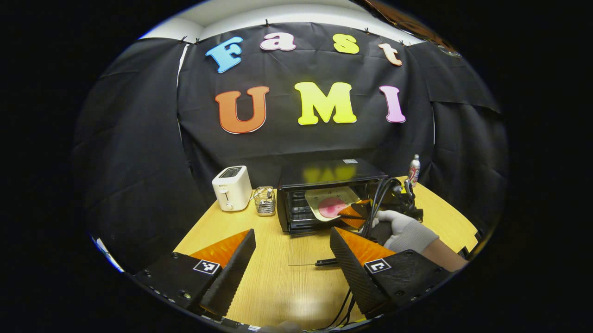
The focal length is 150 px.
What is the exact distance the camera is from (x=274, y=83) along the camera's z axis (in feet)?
2.32

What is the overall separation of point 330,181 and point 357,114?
25.51 inches

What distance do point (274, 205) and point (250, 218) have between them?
0.392 feet

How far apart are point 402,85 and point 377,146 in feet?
1.95

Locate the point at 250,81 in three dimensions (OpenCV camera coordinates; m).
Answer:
(-0.255, -0.584, 0.688)

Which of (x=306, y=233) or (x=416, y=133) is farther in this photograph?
(x=416, y=133)

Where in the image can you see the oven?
(324,194)

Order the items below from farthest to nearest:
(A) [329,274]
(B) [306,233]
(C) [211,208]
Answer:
1. (C) [211,208]
2. (B) [306,233]
3. (A) [329,274]

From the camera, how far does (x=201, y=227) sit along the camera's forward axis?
44.3 cm

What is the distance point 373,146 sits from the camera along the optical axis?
0.82 m

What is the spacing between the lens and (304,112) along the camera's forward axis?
2.543 feet

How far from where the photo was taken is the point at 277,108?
2.477 ft

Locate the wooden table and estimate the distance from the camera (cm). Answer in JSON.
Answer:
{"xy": [278, 278], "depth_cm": 27.4}

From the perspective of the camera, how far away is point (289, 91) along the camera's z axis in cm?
73.2

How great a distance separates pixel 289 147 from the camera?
0.81 m

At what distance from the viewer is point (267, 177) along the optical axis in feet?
2.79

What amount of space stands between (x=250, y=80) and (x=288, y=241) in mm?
919

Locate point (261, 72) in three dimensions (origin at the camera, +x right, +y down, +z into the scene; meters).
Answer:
(-0.192, -0.651, 0.673)

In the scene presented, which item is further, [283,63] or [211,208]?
[283,63]
